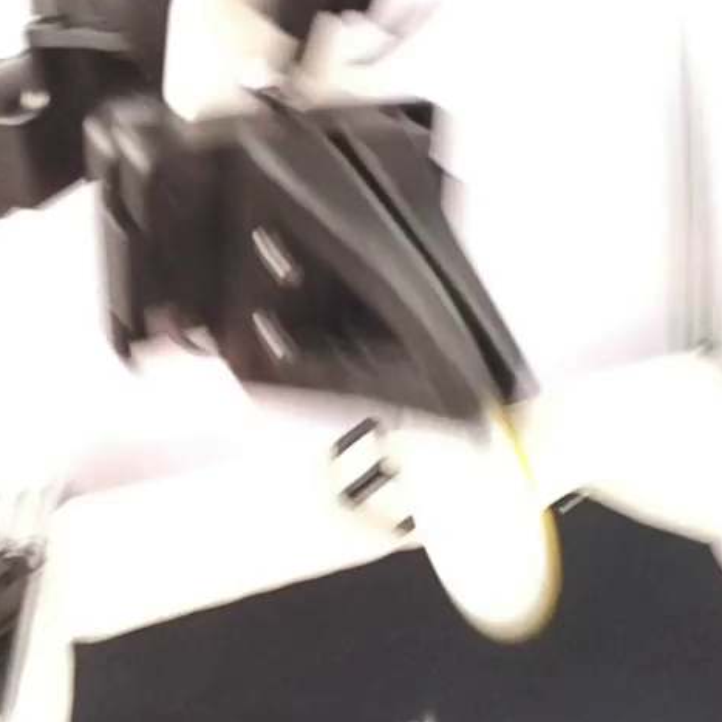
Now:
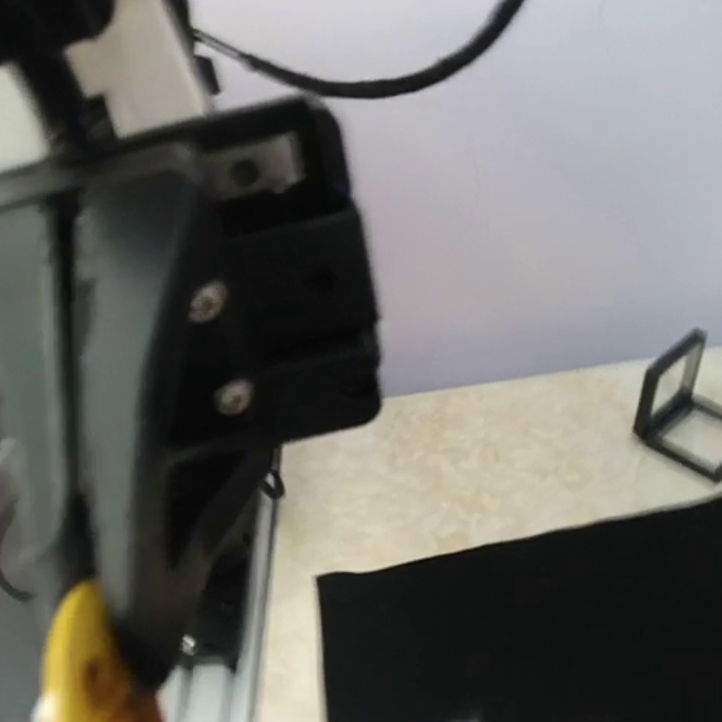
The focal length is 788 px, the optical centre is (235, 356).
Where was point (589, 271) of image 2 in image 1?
hidden
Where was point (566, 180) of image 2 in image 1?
hidden
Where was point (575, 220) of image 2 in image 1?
hidden
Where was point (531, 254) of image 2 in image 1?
hidden
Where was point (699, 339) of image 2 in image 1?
[381, 416]
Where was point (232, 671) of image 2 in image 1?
out of view
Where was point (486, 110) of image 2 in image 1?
hidden
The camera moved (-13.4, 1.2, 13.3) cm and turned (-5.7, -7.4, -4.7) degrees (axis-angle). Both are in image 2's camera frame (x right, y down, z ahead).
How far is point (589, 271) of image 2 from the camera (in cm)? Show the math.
Match in image 1: hidden, so can't triangulate
Depth ≈ 66.8 cm
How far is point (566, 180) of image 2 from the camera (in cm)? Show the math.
Match in image 1: hidden, so can't triangulate
Depth ≈ 62.5 cm
